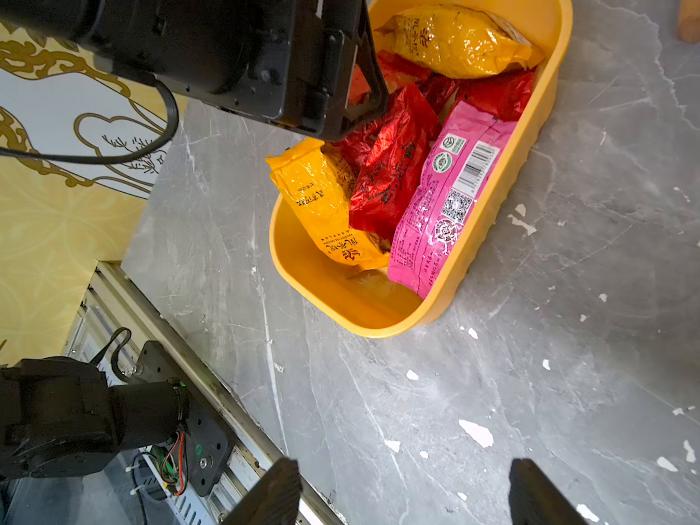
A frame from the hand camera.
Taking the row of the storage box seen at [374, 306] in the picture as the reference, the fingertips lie below it.
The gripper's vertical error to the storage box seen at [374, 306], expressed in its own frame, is 4.7 cm down.
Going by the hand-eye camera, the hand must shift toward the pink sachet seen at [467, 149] up.
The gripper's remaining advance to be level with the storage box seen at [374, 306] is 17.9 cm.
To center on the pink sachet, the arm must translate right.
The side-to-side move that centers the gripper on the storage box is 2.0 cm to the left.
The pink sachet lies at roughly 21.8 cm from the camera.
